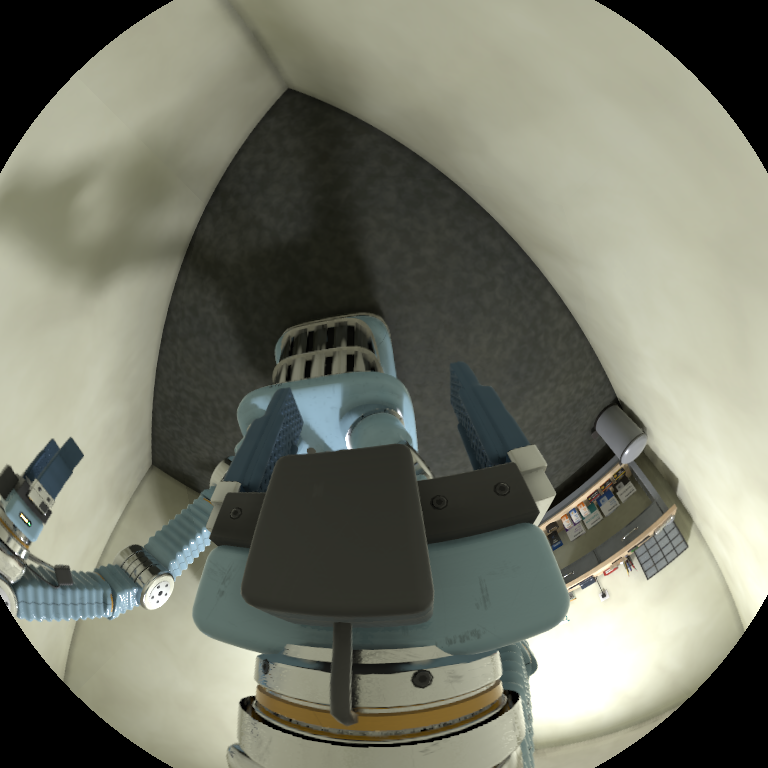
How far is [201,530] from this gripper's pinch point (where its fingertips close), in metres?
0.50

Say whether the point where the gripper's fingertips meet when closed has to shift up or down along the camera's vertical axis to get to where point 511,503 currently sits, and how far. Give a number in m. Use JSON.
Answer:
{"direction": "down", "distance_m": 0.025}

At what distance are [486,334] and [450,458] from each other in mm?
766

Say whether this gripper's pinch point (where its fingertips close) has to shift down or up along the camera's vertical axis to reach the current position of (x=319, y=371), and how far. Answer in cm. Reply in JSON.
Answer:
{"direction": "up", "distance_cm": 4.3}

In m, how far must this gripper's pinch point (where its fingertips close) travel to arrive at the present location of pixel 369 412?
0.47

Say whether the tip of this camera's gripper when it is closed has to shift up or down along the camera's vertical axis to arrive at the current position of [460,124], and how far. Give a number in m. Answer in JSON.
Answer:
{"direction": "up", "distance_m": 0.620}

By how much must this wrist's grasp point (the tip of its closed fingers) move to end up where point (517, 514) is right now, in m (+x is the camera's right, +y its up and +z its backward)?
(0.041, -0.027, 0.103)

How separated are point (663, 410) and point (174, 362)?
237.5 centimetres

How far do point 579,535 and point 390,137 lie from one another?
9.391 ft

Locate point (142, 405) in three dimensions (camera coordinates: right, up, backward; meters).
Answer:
(-1.388, -0.124, -1.065)

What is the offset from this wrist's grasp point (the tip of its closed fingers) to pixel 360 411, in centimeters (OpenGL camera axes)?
(-4.9, -6.0, -47.3)

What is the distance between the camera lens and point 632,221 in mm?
265

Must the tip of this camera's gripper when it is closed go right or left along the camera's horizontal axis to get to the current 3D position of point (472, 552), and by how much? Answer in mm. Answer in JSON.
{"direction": "right", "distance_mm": 27}

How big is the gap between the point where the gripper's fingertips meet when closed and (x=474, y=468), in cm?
7.5

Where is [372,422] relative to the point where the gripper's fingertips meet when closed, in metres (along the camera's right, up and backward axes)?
(-0.019, -0.082, -0.443)

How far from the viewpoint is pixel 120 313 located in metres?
0.59

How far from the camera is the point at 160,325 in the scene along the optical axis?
934mm

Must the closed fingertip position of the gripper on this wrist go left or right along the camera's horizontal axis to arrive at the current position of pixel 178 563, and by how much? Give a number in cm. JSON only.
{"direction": "left", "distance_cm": 37.2}

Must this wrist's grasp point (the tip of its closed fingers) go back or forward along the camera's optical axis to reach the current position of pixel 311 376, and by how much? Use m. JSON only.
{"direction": "forward", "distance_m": 0.589}

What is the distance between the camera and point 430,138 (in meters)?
0.54
